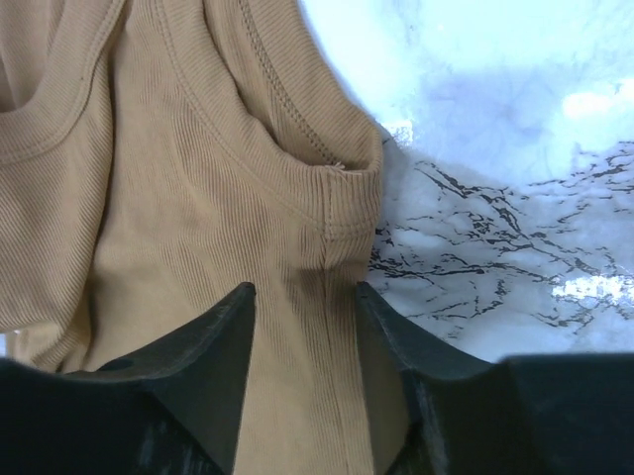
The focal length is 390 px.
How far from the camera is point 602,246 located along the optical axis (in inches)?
4.74

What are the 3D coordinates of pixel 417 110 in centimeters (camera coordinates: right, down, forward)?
(3.4, -4.4, 13.3)

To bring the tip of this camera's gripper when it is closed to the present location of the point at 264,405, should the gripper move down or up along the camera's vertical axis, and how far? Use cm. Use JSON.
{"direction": "down", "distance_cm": 6.4}

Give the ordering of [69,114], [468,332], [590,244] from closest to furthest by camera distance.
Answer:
[590,244]
[468,332]
[69,114]

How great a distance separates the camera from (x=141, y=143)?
0.185m

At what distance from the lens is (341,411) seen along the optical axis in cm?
17.3

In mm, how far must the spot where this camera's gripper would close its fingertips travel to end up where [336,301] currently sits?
17

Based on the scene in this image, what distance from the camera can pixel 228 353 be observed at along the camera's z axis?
0.106 m

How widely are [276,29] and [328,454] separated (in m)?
0.186

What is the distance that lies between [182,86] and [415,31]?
0.324ft

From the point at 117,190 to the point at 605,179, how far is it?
209mm

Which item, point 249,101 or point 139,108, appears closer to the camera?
point 249,101

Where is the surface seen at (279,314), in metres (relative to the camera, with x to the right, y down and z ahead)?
(-0.018, 0.033, 0.172)

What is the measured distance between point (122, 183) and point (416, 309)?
15.7cm

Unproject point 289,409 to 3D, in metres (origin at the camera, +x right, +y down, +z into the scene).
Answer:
(-0.015, 0.082, 0.188)

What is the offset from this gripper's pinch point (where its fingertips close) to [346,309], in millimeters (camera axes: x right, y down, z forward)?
(17, 9, 11)

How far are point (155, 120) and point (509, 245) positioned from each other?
158mm

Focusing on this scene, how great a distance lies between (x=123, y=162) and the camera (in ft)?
0.636

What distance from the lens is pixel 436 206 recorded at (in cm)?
13.9

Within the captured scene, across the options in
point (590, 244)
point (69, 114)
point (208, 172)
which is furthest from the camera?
point (69, 114)

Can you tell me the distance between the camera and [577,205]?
4.75 inches

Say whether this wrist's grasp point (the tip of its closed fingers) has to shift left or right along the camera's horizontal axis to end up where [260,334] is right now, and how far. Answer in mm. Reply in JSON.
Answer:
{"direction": "left", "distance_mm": 22}

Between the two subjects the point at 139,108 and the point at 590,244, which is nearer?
the point at 590,244

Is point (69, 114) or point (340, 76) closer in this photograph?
point (340, 76)

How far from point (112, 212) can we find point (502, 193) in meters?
0.186

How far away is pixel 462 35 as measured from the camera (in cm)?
12.2

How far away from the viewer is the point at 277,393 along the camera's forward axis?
7.40 inches
